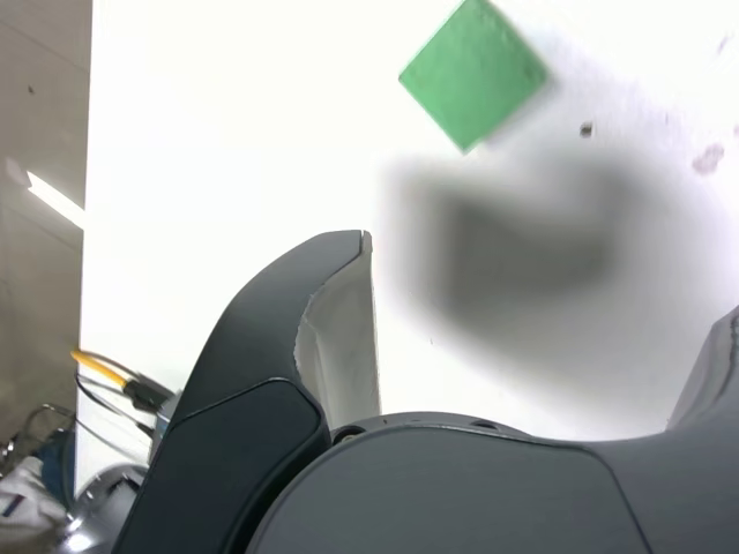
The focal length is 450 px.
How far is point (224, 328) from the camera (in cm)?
8.6
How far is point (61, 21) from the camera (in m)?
1.10
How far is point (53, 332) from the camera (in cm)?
178.0
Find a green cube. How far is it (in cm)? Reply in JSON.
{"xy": [475, 73], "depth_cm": 16.4}
